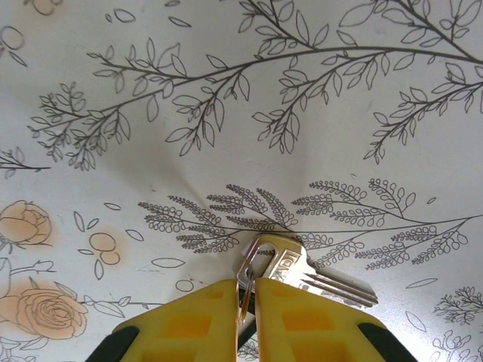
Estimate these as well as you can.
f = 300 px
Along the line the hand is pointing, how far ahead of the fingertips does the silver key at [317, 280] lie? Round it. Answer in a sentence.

The gripper's remaining advance to be level with the silver key at [317, 280] is 0.01 m.

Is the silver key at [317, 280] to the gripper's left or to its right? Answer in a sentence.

To reach the silver key at [317, 280], the hand has to go right.

